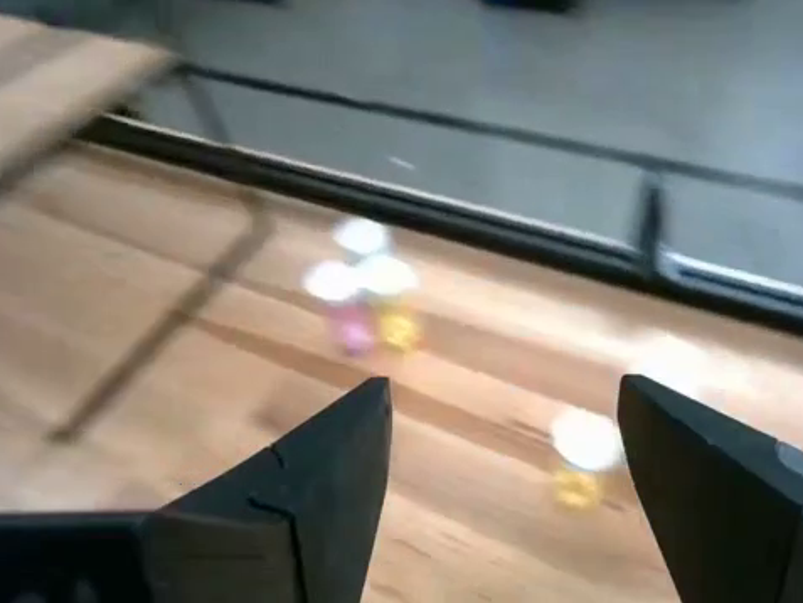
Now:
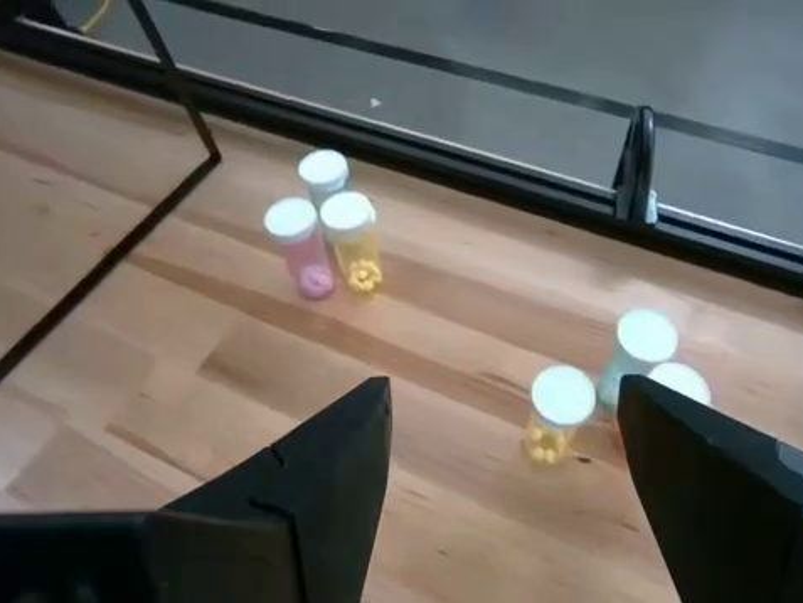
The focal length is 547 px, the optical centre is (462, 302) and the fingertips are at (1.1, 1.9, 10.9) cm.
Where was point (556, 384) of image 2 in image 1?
[580, 430]
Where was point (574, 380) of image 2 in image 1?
[600, 426]
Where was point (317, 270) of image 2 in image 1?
[357, 328]
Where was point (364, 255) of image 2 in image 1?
[399, 313]
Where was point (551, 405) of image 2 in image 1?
[574, 449]
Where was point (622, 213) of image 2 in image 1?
[640, 268]
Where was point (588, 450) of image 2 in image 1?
[616, 496]
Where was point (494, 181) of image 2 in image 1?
[519, 241]
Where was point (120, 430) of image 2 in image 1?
[181, 480]
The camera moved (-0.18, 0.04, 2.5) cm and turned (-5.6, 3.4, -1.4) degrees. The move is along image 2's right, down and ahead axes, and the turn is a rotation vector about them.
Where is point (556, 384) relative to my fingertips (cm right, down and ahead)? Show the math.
In image 1: (580, 430)
Lens distortion: small
With the camera's turn undone = (580, 430) rotated by (5.6, -3.4, 1.4) degrees = (542, 376)
Parallax in x = 542 - 556 = -14 px
Pixels from centre = 542 - 462 = 80 px
Depth = (focal length * move right - pixels from centre * move ahead) / parallax = (547 * (-0.18) - 80 * 2.5) / (-14) = (-98.46 - 200) / (-14) = -298.46 / (-14) = 21.3 cm
Right of the camera = (x - centre x) * depth / focal length = (556 - 462) * 21.3 / 547 = 3.7 cm
Down from the camera = (y - centre y) * depth / focal length = (384 - 302) * 21.3 / 547 = 3.2 cm
Offset = (right, down, depth) - fingertips = (3.7, 3.2, 21.3) - (1.1, 1.9, 10.9) = (2.6, 1.3, 10.4) cm
If I closed now, would that point be between the fingertips? no
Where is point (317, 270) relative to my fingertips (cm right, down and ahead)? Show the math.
In image 1: (357, 328)
Lens distortion: small
With the camera's turn undone = (357, 328) rotated by (5.6, -3.4, 1.4) degrees = (323, 271)
Parallax in x = 323 - 317 = 6 px, too small to triangulate
Depth: about 30.8 cm
Right of the camera = (x - centre x) * depth / focal length = (317 - 462) * 30.8 / 547 = -8.2 cm
Down from the camera = (y - centre y) * depth / focal length = (270 - 302) * 30.8 / 547 = -1.8 cm
Offset = (right, down, depth) - fingertips = (-8.2, -1.8, 30.8) - (1.1, 1.9, 10.9) = (-9.3, -3.7, 19.9) cm
If I closed now, would that point be between the fingertips? no
